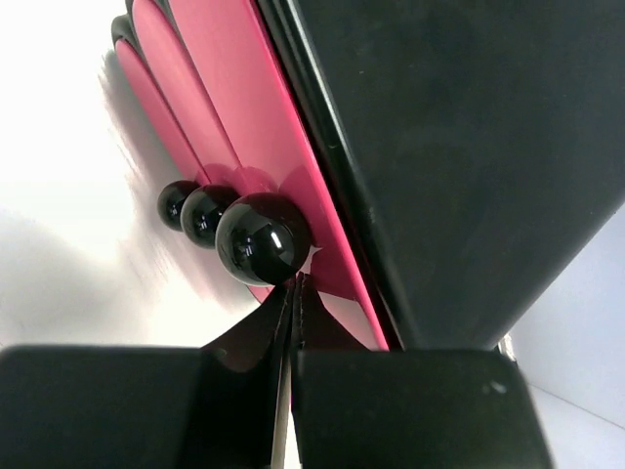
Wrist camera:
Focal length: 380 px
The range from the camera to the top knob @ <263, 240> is 113mm.
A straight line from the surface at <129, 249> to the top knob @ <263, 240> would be 167mm long.
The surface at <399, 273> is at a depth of 115mm.
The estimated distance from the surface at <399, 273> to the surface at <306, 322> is 36mm.
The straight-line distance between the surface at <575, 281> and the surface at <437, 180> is 392mm.
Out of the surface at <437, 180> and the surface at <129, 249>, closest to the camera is the surface at <437, 180>.
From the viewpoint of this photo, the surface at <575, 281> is 413mm away.
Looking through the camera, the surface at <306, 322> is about 94mm away.
